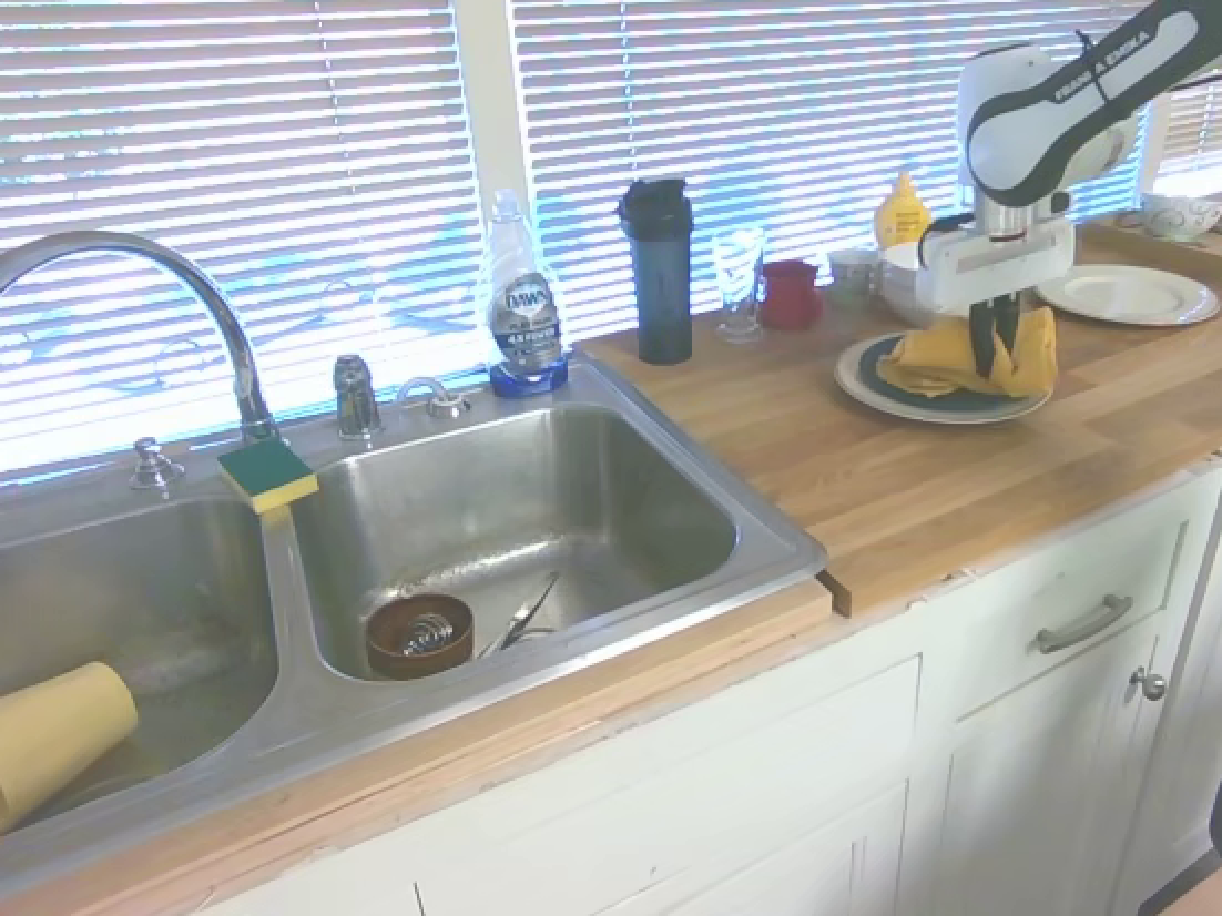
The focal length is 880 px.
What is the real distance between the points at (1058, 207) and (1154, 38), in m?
0.285
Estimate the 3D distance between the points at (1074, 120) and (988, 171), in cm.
8.4
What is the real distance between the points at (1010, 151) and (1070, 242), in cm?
26.1
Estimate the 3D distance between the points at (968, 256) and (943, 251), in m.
0.037
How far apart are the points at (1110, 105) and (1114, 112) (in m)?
0.007
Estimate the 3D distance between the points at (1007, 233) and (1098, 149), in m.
0.146
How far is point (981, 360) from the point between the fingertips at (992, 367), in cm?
1.7
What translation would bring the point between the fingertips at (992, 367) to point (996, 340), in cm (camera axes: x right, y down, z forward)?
-0.3, -2.9, -2.6
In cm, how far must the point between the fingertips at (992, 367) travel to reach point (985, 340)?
4.5
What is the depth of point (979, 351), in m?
1.005
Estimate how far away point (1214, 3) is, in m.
0.632
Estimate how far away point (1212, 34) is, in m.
0.638
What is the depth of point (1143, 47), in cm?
67.1
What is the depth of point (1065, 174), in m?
0.778
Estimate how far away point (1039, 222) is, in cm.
93.8
